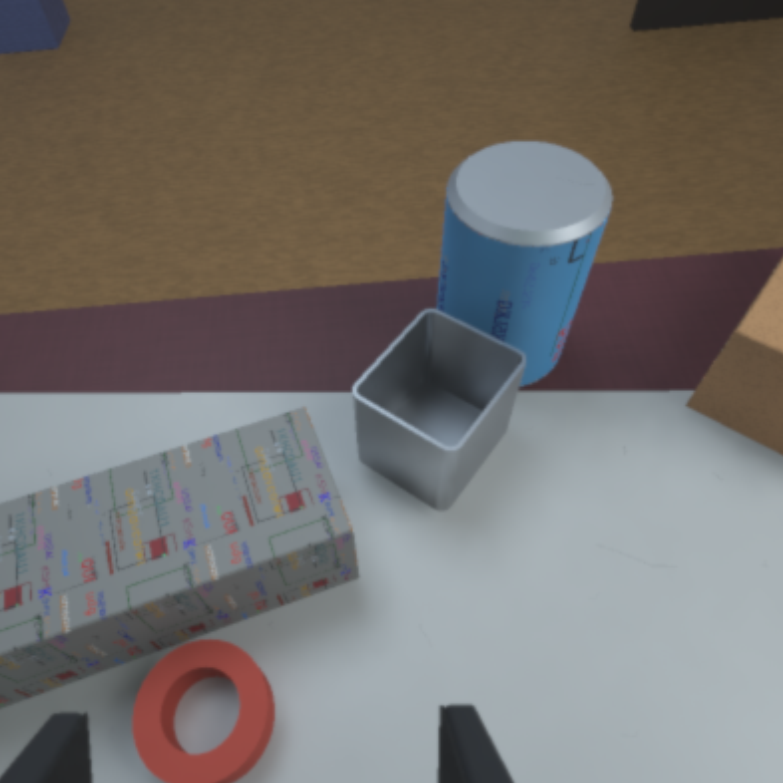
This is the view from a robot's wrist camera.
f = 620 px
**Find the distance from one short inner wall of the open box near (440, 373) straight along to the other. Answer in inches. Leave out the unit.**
2.5

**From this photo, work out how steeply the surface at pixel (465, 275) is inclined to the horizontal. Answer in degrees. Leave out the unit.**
90

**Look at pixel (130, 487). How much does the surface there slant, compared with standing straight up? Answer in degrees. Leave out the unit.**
90

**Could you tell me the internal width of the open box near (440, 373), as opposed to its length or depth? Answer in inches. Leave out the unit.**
2.1

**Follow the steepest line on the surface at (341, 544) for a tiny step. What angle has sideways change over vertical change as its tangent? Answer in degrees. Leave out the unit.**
1

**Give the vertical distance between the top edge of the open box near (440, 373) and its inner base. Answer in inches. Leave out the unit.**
2.2

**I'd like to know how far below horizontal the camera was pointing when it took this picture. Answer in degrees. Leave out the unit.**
53

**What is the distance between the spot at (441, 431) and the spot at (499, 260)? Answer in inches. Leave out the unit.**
3.9

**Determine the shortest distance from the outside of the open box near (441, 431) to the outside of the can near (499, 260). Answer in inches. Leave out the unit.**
0.4

